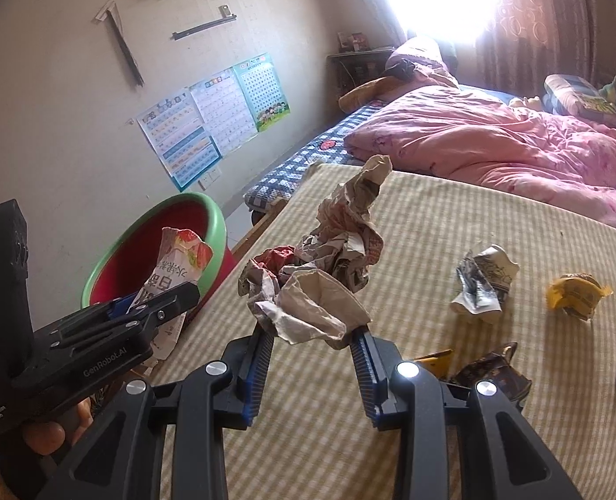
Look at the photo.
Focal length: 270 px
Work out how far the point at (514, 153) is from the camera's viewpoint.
0.635 m
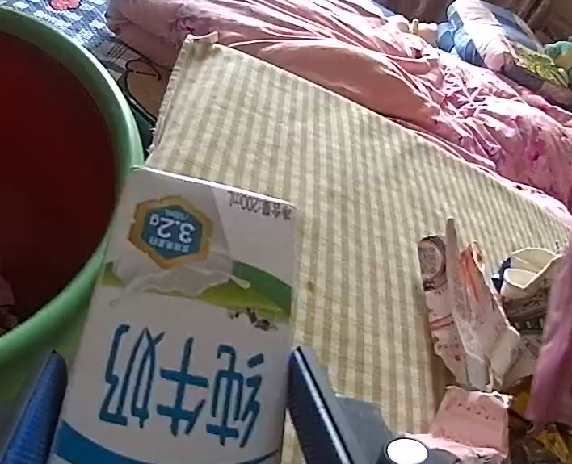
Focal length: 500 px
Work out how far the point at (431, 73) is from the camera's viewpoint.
1.299 m
